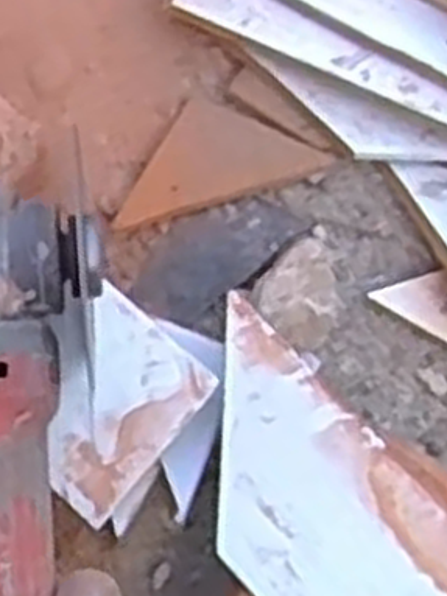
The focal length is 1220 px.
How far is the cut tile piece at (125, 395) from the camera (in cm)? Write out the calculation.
Endpoints: (117, 289), (117, 537)
True size ≈ 9.4 cm
Apparent size = 537 - 289 = 248 px
Depth = focal length * true size / apparent size = 1220 * 9.4 / 248 = 46.2 cm
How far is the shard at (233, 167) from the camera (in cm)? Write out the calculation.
Endpoints: (112, 221), (333, 156)
True size ≈ 10.1 cm
Apparent size = sqrt((333 - 112)^2 + (221 - 156)^2) = 230 px
Depth = focal length * true size / apparent size = 1220 * 10.1 / 230 = 53.6 cm
